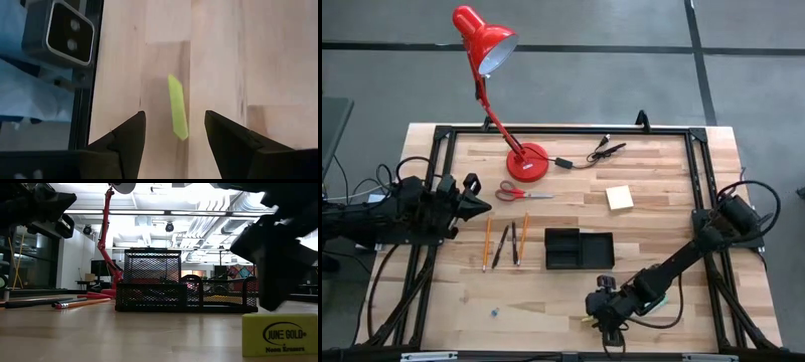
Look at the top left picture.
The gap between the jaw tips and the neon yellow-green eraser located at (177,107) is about 0.027 meters.
